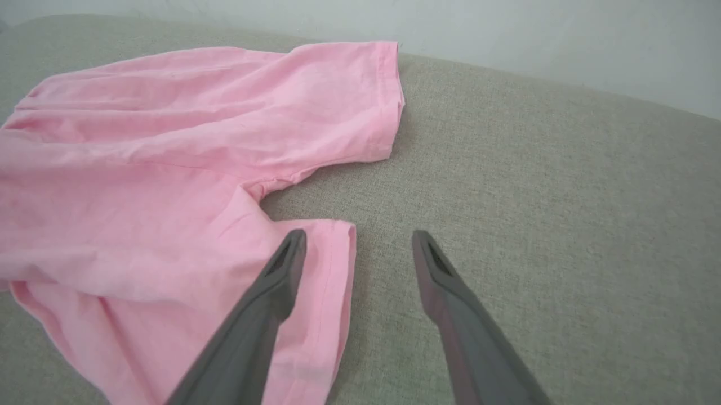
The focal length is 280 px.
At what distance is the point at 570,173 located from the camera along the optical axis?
212 millimetres

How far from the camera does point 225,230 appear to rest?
16.8 cm

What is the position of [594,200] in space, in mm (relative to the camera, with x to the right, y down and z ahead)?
(171, -18, 199)

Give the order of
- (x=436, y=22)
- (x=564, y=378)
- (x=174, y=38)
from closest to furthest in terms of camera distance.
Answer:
(x=564, y=378)
(x=174, y=38)
(x=436, y=22)

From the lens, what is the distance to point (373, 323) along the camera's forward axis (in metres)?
0.156

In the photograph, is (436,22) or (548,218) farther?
(436,22)

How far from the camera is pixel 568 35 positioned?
378 mm

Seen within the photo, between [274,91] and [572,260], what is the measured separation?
268 millimetres

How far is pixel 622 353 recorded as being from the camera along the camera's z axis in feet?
0.491

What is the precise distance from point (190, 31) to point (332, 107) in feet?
0.952

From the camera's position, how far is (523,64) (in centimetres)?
42.5

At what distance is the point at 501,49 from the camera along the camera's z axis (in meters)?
0.416

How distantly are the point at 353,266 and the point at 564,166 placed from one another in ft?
0.610

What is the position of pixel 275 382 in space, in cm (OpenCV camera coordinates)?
(-4.3, 7.8, 13.7)

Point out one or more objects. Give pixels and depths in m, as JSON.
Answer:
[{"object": "leg hem", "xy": [337, 269], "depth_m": 0.162}]

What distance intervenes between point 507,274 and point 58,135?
33.4 centimetres

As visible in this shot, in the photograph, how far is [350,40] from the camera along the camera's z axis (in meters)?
0.464

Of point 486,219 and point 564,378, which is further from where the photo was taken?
point 486,219
